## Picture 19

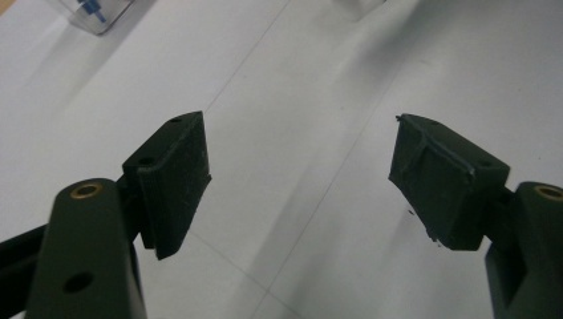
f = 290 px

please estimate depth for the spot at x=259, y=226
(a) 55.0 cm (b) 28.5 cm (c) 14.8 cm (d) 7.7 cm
c

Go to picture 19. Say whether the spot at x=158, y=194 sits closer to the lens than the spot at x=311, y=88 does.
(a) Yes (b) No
a

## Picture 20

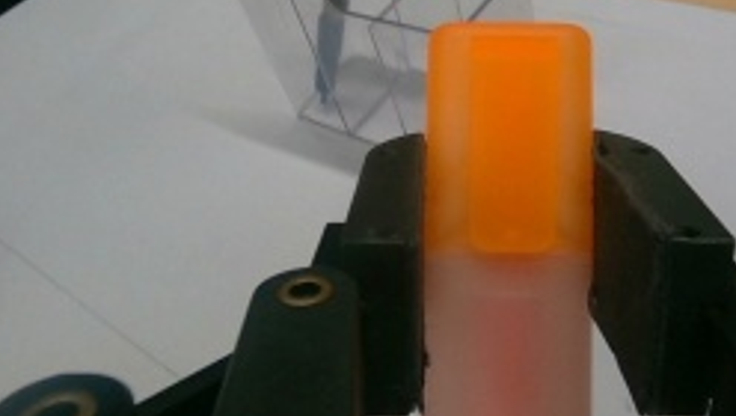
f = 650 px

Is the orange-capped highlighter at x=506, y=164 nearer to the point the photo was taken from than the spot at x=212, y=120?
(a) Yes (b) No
a

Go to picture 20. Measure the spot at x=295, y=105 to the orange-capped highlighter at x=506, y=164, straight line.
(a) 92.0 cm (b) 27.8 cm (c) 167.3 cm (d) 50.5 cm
b

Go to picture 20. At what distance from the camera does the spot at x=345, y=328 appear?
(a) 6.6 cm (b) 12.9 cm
a

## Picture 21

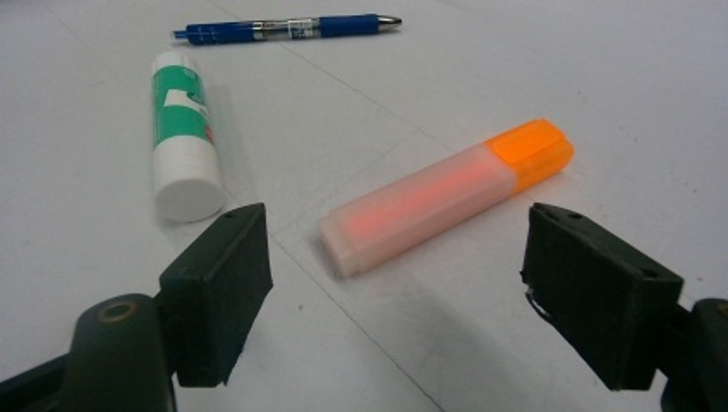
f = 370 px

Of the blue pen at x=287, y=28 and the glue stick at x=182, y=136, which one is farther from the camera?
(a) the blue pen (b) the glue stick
a

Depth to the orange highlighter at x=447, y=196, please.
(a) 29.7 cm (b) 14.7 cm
b

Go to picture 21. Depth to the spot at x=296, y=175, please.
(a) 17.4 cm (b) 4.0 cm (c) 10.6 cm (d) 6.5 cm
a

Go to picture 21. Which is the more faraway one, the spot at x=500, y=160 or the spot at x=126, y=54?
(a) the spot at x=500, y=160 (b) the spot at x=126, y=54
b

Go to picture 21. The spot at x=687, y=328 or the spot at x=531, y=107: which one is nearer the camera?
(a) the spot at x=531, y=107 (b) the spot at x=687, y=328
b

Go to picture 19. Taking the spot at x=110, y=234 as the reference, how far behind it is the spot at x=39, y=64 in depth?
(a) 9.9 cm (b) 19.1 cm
b

